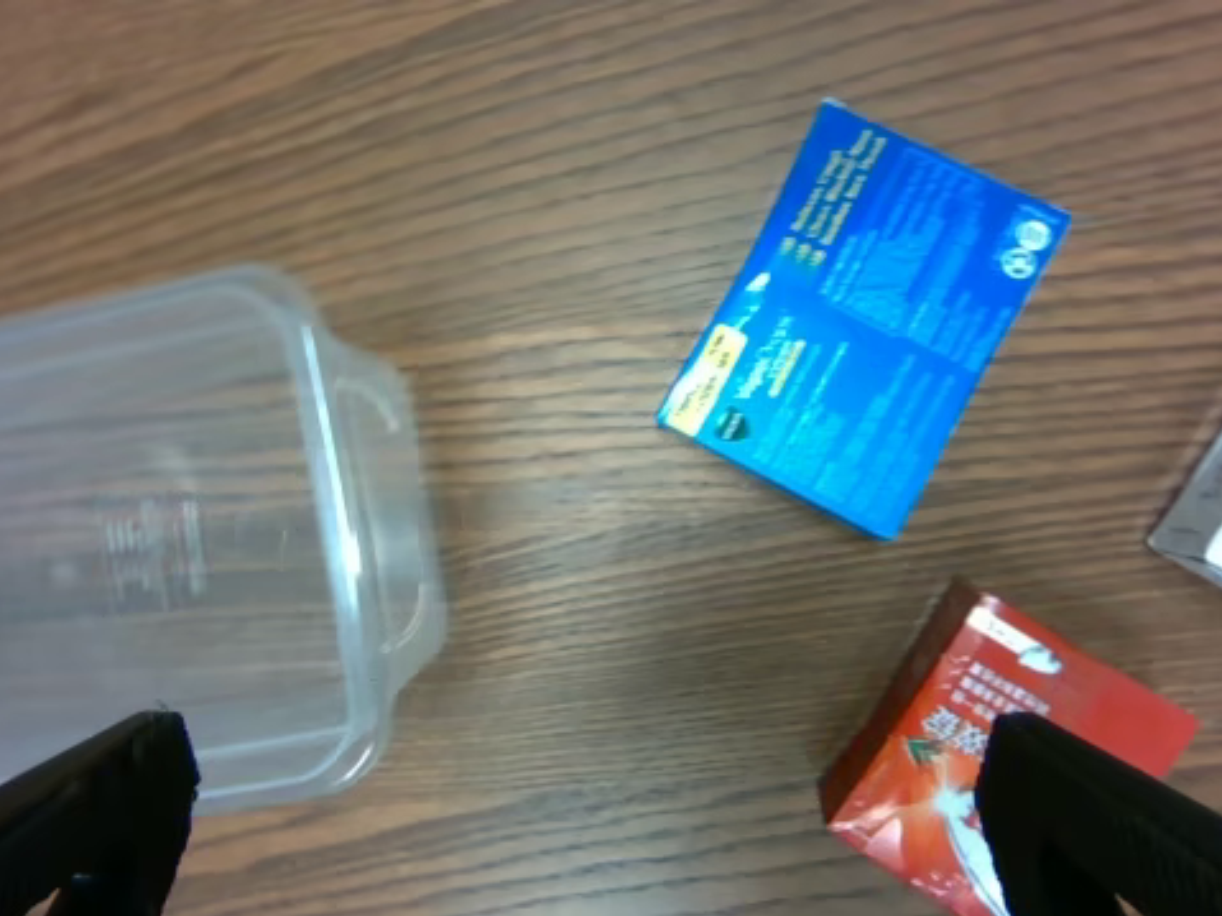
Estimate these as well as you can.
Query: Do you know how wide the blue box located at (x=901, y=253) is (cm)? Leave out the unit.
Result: 7.7
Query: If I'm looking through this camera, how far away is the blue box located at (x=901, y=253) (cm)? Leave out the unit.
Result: 25.0
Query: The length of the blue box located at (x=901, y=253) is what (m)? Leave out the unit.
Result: 0.112
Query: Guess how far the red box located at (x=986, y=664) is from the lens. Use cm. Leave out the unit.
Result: 24.3
